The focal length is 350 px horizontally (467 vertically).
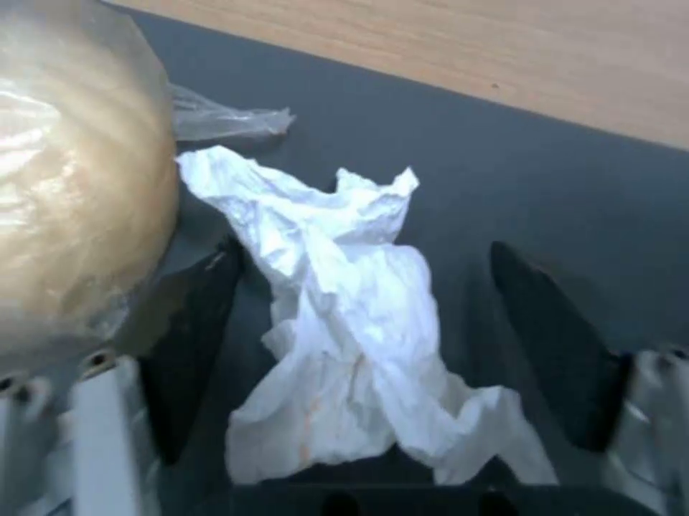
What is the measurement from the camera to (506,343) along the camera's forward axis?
126 mm

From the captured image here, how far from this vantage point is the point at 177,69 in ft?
0.547

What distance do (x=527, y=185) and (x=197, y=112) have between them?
0.153 metres

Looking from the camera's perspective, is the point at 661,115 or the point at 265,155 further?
the point at 661,115

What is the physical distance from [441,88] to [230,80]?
10.9cm

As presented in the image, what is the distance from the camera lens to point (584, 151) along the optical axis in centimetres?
18.3

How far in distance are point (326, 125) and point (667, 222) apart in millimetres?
168

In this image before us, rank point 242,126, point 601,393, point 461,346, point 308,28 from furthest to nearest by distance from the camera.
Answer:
point 308,28, point 242,126, point 461,346, point 601,393

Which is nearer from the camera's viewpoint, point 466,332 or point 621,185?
point 466,332

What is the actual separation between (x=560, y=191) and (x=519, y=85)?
2.49 inches

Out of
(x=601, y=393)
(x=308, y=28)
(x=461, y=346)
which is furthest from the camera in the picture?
(x=308, y=28)

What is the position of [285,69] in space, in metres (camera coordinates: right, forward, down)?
(-0.031, 0.176, -0.073)

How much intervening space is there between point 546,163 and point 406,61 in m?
0.085

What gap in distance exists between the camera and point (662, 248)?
0.160 meters

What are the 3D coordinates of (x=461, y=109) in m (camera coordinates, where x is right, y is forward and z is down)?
(0.060, 0.182, -0.060)

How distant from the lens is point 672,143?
20.3 cm

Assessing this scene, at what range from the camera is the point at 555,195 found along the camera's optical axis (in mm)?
165

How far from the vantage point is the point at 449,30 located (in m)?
0.218

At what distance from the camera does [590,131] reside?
0.193 m

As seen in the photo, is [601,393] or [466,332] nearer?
[601,393]

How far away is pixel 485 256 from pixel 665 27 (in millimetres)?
287

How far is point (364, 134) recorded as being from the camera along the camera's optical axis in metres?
0.165

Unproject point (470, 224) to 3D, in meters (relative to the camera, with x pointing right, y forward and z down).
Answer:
(0.053, 0.149, -0.012)
